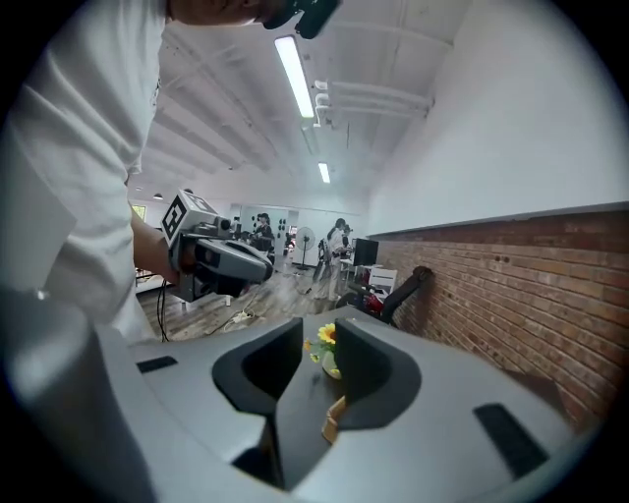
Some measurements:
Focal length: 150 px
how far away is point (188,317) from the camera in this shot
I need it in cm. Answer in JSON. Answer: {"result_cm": 143.5}
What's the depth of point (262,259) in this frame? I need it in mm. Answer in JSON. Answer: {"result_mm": 191}
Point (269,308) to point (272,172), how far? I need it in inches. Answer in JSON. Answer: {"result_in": 174.3}
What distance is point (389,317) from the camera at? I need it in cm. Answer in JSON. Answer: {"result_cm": 138.4}
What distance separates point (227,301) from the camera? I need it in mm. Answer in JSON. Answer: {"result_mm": 2004}
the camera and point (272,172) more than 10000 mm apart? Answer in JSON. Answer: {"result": false}
